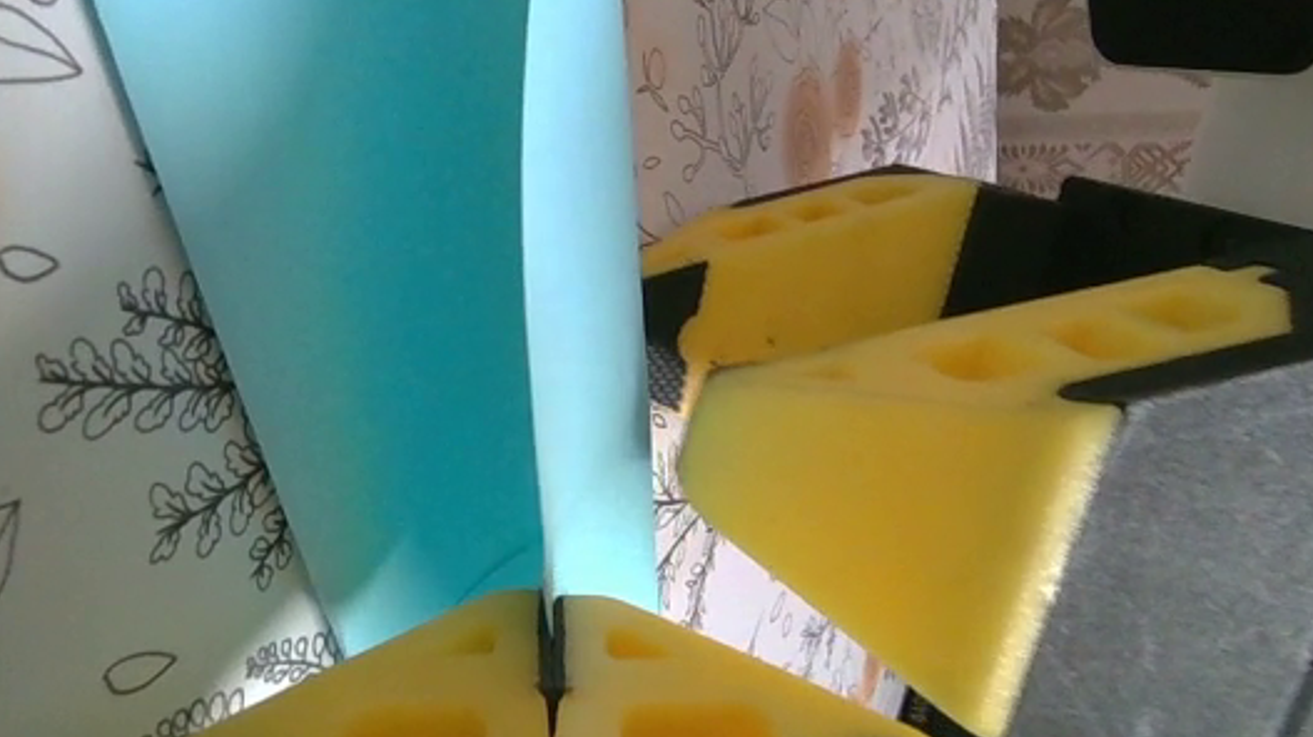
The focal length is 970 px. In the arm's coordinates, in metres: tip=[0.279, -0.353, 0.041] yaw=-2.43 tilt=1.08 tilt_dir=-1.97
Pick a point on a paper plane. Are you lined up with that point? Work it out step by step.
Paper plane: pixel (374, 187)
Spot straight below the gripper: (401, 608)
Offset right in the image ≈ -0.008 m
Offset up in the image ≈ 0.045 m
Image right, in the arm's axes = (cos(yaw), sin(yaw)) = (cos(-2.43), sin(-2.43)) = (-0.757, -0.653)
Image up, in the arm's axes = (-sin(yaw), cos(yaw)) = (0.653, -0.757)
Move = offset right × image right + offset up × image up = -0.008 × (-0.757, -0.653) + 0.045 × (0.653, -0.757) = (0.035, -0.029) m
Target = tip + move = (0.279, -0.353) + (0.035, -0.029) = (0.314, -0.382) m
Distance to move = √(0.035² + (-0.029)²) = 0.045 m
Lined up (within 0.02 m)? 0.045 ≥ 0.02, so no
